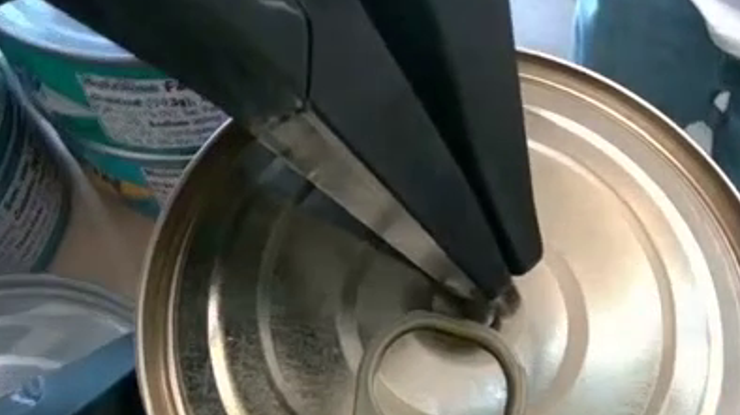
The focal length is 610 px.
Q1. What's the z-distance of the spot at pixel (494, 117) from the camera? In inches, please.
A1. I'd say 3.3 inches.

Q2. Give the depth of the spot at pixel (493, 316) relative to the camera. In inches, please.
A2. About 3.2 inches.

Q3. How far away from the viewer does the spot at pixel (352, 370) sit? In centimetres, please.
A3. The depth is 8.0 centimetres.

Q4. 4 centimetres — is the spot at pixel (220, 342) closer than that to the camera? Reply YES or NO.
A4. NO

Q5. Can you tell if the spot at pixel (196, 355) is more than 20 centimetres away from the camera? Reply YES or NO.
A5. NO

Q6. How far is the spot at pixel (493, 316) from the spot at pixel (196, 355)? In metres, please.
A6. 0.040 metres or so.

